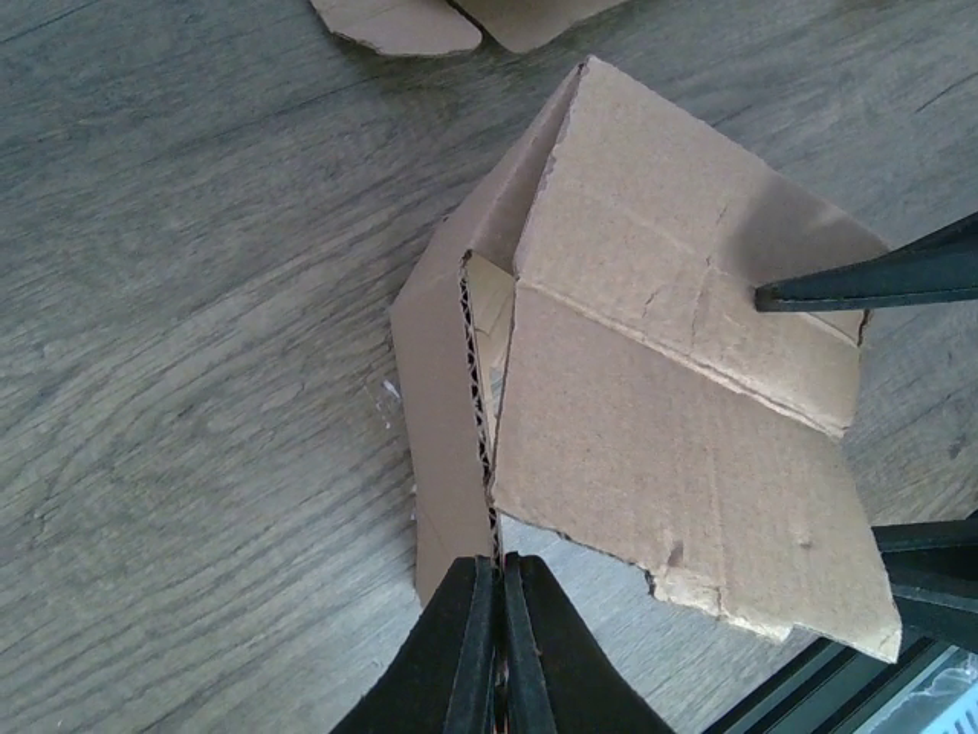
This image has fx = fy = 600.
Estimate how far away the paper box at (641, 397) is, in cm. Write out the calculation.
Physical size: about 9.5 cm
Opposite edges: (629, 78), (649, 572)
Apparent size = sqrt((649 - 629)^2 + (572 - 78)^2) = 494 px
Depth = focal length * physical size / apparent size = 600 * 9.5 / 494 = 11.5 cm
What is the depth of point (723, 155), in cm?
12.6
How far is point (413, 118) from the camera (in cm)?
29.8
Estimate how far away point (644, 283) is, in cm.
11.6
